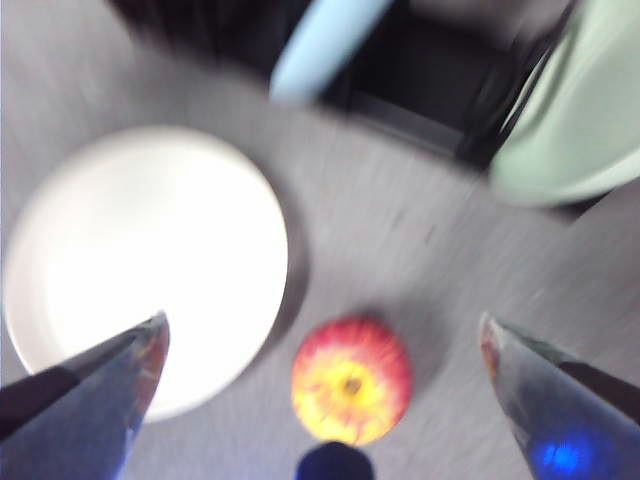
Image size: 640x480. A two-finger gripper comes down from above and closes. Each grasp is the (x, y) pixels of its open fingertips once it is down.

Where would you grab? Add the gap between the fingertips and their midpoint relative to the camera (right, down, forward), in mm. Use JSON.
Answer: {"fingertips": [[333, 306], [375, 456]], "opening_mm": 88, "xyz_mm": [15, 83, 268]}

